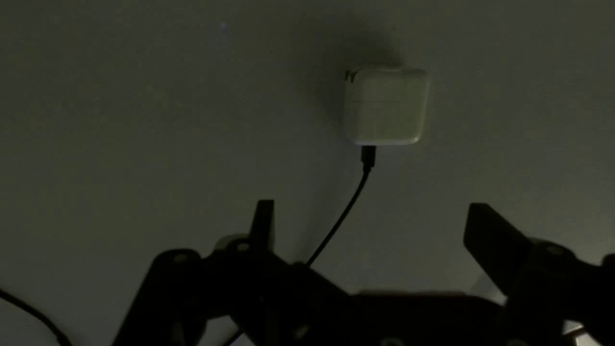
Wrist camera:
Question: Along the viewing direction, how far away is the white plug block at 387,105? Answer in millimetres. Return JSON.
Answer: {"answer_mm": 203}

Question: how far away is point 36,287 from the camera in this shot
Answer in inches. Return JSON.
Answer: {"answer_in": 9.8}

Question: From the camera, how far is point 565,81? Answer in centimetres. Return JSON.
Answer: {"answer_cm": 24.6}

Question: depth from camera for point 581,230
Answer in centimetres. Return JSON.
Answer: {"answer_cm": 29.2}

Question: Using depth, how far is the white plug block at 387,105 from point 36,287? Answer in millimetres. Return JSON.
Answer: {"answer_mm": 270}

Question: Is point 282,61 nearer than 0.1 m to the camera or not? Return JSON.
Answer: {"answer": false}

